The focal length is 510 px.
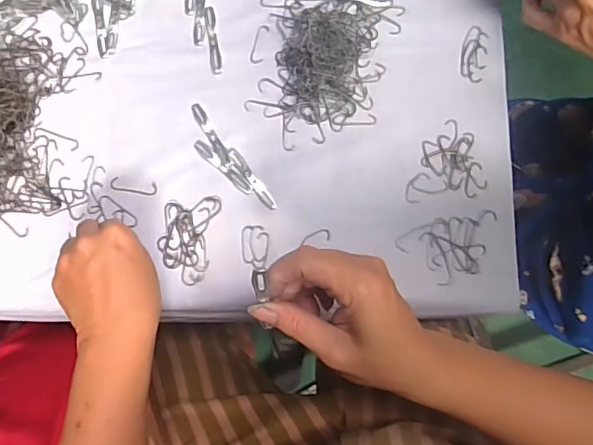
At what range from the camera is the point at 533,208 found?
1.970 feet

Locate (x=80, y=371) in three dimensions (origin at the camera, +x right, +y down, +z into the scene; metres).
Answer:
(-0.151, 0.104, 0.351)

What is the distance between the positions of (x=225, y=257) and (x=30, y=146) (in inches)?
8.32

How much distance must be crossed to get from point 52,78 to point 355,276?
1.221 ft

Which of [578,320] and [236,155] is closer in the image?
[236,155]

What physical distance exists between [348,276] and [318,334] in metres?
0.044

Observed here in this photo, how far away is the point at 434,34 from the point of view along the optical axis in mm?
505

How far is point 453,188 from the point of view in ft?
1.565

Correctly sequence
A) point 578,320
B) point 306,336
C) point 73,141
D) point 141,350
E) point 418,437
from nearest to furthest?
1. point 306,336
2. point 141,350
3. point 418,437
4. point 73,141
5. point 578,320

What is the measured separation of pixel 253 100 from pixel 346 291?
0.265m

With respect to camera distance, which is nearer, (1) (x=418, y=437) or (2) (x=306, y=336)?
(2) (x=306, y=336)

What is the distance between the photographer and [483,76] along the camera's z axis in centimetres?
49.4

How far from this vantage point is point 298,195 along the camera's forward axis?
471 mm

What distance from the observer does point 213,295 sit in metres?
0.454

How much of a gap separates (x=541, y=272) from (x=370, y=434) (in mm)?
285

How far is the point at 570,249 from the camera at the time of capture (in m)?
0.547

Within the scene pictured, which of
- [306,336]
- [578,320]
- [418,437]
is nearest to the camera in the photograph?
[306,336]

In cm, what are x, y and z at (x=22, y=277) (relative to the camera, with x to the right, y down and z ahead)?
(-24.8, 4.9, 45.1)

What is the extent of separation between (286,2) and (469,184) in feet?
0.830

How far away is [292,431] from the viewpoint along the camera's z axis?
51.1 cm

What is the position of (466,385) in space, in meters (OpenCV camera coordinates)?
(0.109, 0.104, 0.328)

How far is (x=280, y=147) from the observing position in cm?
47.9

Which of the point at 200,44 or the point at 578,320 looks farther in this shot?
the point at 578,320
